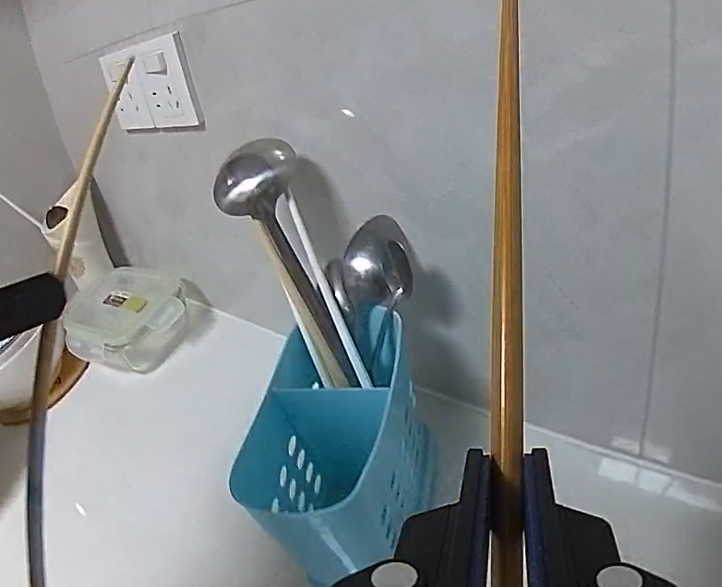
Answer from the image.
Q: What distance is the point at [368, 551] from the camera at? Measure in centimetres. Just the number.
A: 29.7
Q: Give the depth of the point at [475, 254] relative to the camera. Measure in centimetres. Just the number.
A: 35.9
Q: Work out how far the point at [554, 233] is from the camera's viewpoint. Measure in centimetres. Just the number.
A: 30.8
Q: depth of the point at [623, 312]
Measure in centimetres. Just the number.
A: 30.6
